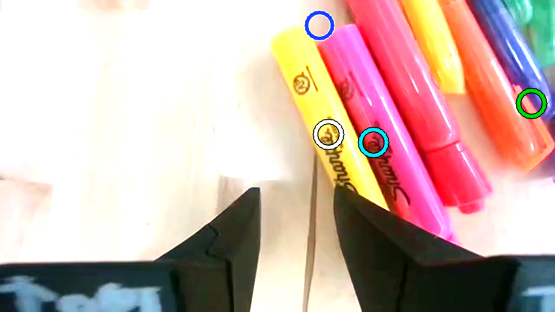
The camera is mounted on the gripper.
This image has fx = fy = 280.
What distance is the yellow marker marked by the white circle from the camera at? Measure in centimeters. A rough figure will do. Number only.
11

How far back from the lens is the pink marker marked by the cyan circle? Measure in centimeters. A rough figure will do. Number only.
11

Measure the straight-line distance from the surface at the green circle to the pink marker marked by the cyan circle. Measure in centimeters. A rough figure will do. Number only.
7

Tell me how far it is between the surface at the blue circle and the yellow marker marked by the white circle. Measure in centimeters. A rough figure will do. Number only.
6

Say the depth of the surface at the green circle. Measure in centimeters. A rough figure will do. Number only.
11

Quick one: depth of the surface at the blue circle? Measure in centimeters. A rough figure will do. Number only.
13

